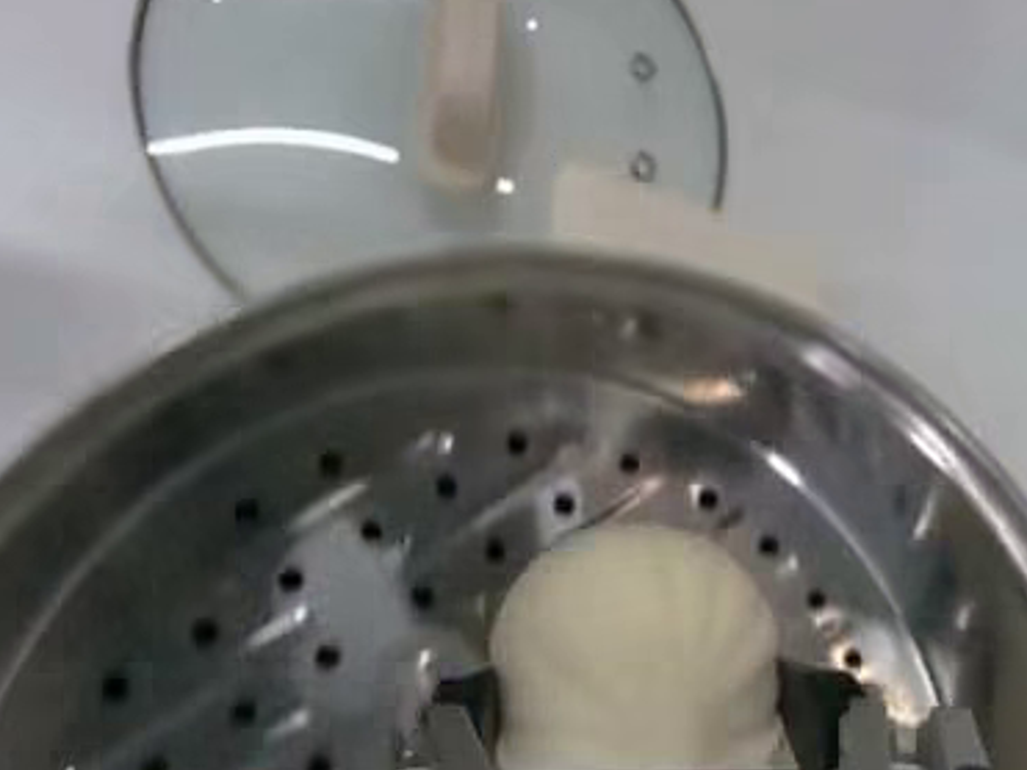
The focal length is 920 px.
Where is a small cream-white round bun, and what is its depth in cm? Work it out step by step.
Position in the image: (635, 641)
Opposite edges: (491, 651), (776, 644)
Apparent size = √((776 - 491)² + (651 - 644)²) = 285 px
Real size ≈ 7.2 cm
Distance from the camera = focal length · real size / apparent size = 920 · 7.2 / 285 = 23.2 cm
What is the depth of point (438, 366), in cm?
26.4
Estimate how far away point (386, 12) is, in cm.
44.8
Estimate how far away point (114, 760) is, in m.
0.229
